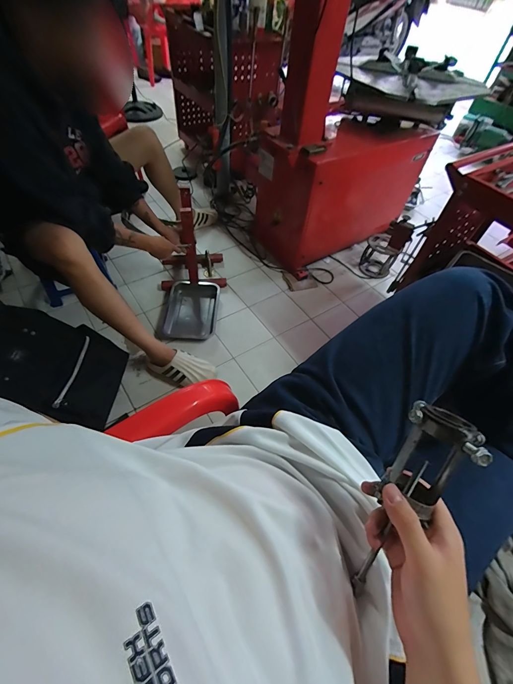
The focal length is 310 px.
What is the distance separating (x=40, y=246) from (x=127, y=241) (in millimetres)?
263

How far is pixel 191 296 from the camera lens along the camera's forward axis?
1330mm

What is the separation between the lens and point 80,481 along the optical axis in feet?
0.806

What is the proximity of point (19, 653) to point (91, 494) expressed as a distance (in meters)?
0.096

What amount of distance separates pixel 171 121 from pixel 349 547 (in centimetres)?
274.6

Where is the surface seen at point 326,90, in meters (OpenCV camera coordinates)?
(0.227, -0.819, 1.009)

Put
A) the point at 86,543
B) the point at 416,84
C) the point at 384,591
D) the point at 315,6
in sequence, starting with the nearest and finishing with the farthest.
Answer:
1. the point at 86,543
2. the point at 384,591
3. the point at 315,6
4. the point at 416,84

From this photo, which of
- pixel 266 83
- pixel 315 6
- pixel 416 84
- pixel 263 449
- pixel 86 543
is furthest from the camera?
pixel 266 83

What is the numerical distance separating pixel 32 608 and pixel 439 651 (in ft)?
0.921

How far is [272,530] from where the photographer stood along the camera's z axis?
1.003 feet

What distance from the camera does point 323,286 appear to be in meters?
1.455

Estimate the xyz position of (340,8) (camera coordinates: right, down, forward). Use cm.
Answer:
(23.0, -91.3, 84.7)

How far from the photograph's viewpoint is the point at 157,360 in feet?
3.357

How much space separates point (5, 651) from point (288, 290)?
1.364m

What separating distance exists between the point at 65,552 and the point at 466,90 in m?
1.665

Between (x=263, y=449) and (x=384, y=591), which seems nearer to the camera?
(x=384, y=591)

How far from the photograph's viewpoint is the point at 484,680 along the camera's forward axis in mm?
732

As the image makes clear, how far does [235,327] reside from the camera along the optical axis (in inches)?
50.03

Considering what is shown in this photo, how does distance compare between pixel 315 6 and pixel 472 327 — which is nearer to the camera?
pixel 472 327

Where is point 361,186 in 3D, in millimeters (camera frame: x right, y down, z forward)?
(465, -689, 1371)

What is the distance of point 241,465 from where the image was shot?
37.6 cm

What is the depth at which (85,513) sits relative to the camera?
0.724 ft

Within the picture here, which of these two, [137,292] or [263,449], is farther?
[137,292]
